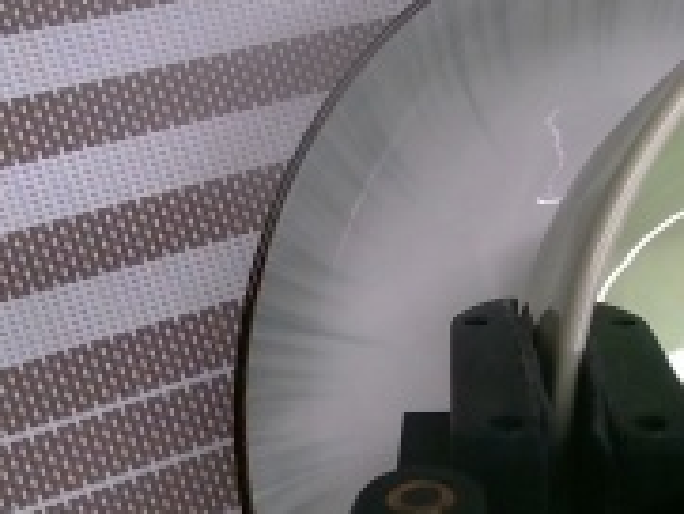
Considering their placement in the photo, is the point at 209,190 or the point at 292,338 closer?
the point at 292,338

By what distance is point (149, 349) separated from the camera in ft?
0.510

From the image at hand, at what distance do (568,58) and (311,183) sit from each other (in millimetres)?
62

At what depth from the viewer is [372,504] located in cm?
7.0

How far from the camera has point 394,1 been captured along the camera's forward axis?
0.557 ft

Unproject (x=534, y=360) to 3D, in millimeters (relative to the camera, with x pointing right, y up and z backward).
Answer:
(22, -12, -93)

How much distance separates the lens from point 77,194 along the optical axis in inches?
6.20

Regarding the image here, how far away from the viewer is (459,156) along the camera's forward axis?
153mm

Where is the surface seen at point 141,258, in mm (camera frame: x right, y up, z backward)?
(-36, -1, -157)

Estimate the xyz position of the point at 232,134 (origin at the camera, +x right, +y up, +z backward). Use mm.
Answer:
(-20, 23, -162)

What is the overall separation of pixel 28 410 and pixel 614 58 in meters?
0.129

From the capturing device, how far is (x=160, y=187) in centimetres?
15.9

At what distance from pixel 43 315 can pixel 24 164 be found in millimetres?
27

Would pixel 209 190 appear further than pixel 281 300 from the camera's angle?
Yes

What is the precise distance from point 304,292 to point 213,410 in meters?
0.035

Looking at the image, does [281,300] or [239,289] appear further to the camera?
[239,289]

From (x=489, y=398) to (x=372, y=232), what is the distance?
6.7 cm

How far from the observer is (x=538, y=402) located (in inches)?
3.23

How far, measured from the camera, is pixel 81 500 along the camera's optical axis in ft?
0.495

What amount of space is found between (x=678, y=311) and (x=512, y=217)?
0.041 metres

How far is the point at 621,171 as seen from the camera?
88 millimetres
